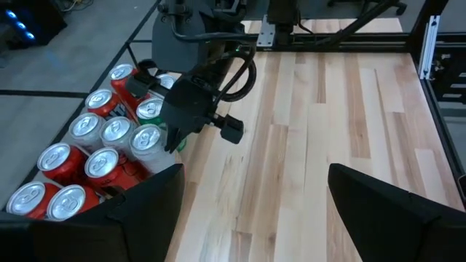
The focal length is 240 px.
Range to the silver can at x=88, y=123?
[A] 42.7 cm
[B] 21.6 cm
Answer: A
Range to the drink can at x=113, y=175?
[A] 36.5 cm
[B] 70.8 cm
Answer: A
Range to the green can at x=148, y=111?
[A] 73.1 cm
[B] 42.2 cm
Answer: B
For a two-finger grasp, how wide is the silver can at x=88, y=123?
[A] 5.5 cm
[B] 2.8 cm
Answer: A
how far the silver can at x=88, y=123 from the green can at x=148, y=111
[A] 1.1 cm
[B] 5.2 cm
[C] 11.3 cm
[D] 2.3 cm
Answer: C
